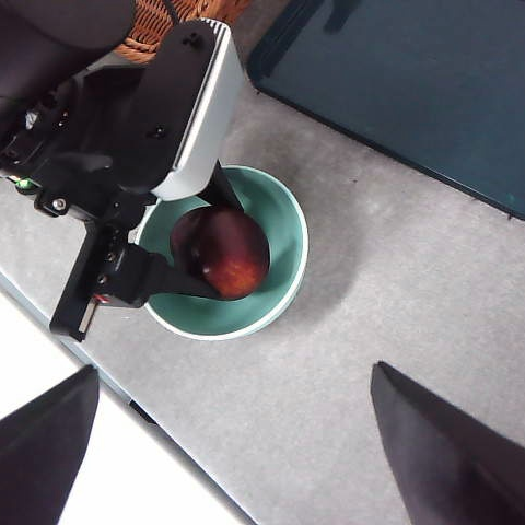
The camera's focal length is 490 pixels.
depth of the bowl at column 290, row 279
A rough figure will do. It's about 13 in away.
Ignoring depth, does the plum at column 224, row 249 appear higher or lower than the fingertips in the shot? In the shot, the plum at column 224, row 249 appears higher than the fingertips.
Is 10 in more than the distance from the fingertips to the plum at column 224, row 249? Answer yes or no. Yes.
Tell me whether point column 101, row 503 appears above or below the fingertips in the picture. In the picture, point column 101, row 503 is below the fingertips.
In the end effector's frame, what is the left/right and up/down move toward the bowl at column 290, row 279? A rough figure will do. The gripper should go 1 in right and 2 in down.
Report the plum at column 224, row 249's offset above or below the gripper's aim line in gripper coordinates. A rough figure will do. The up/down offset of the plum at column 224, row 249 from the tool axis, in the gripper's own frame, is 1 in down.
